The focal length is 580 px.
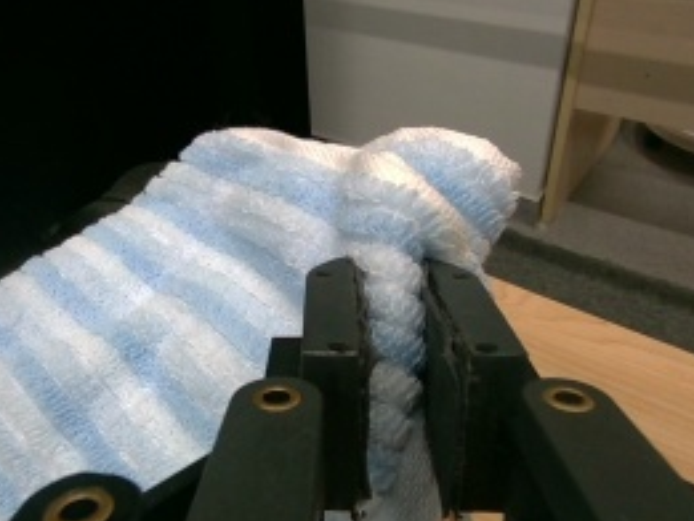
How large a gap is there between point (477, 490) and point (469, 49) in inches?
54.55

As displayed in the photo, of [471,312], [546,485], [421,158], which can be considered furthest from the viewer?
[421,158]

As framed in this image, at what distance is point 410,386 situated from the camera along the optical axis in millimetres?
93

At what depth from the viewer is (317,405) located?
0.068 m

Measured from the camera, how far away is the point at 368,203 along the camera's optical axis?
118 mm

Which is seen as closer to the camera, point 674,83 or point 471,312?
point 471,312

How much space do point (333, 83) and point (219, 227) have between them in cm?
152.1

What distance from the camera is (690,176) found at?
1624mm

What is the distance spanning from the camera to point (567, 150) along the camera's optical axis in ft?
4.555

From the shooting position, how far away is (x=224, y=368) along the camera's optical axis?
0.350 feet

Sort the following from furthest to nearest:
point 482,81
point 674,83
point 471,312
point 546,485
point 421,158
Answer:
point 482,81
point 674,83
point 421,158
point 471,312
point 546,485

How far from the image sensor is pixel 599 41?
47.41 inches

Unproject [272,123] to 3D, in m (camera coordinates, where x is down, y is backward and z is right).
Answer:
(-0.340, -1.440, -0.185)

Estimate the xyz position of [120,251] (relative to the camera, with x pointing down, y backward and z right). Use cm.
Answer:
(-0.2, -14.1, -5.6)

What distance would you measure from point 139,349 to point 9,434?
0.087 feet

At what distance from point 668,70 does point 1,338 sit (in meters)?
1.326

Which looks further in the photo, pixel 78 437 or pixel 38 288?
pixel 38 288

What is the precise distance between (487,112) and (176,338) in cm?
139.2

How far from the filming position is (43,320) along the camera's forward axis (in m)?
0.120

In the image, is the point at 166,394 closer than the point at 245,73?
Yes

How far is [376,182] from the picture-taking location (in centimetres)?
11.6

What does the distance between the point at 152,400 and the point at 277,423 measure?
4.8cm

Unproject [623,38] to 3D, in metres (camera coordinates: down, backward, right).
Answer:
(-0.447, -1.176, 0.557)
